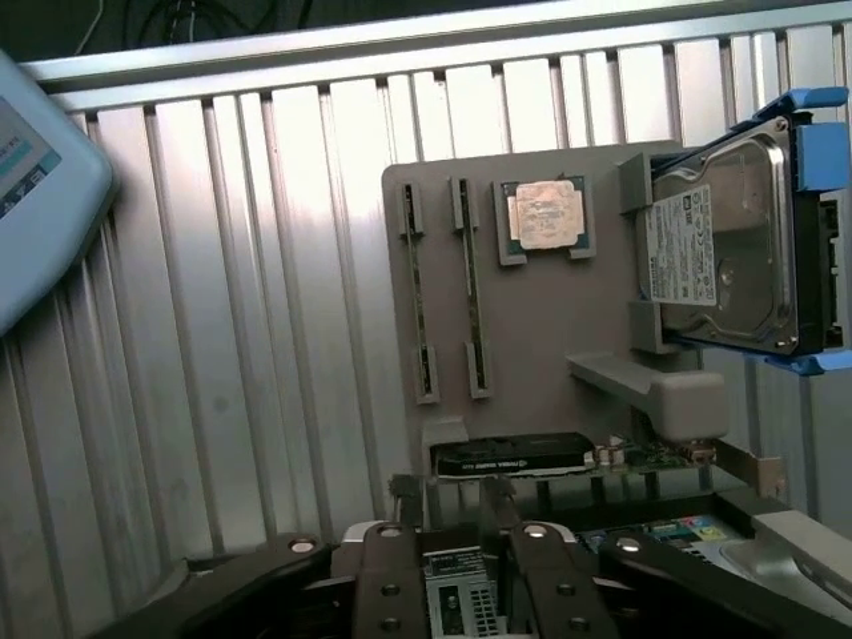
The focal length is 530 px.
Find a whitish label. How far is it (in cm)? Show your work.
Position in the image: (679, 222)
Opposite edges: (677, 196), (683, 302)
Size in the image = √((683 - 677)² + (302 - 196)²) = 106 px
Actual size ≈ 6.0 cm
Distance from the camera = focal length · actual size / size in the image = 530 · 6.0 / 106 = 30.0 cm
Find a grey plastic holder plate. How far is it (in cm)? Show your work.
Position in the image: (551, 306)
Opposite edges: (396, 310), (637, 289)
Size in the image = √((637 - 396)² + (310 - 289)²) = 242 px
Actual size ≈ 16.7 cm
Distance from the camera = focal length · actual size / size in the image = 530 · 16.7 / 242 = 36.6 cm
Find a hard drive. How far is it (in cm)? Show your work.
Position in the image: (735, 266)
Opposite edges: (719, 141), (744, 348)
Size in the image = √((744 - 719)² + (348 - 141)²) = 209 px
Actual size ≈ 10.3 cm
Distance from the camera = focal length · actual size / size in the image = 530 · 10.3 / 209 = 26.1 cm
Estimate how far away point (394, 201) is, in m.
0.36
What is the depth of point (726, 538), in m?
0.33
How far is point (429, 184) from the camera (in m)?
0.35
